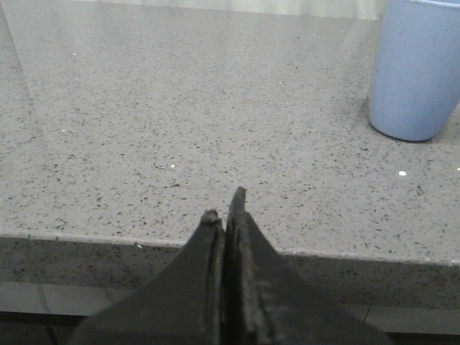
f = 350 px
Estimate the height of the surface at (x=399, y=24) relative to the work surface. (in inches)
Roughly 3.5in
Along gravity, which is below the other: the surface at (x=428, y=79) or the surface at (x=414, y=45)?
The surface at (x=428, y=79)
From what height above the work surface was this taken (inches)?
Roughly 5.4in
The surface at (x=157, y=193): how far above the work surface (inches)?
Roughly 0.0in
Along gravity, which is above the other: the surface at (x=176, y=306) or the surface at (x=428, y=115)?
The surface at (x=176, y=306)
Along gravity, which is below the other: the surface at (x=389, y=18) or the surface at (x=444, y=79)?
The surface at (x=444, y=79)
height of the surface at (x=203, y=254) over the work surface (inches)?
Roughly 2.8in
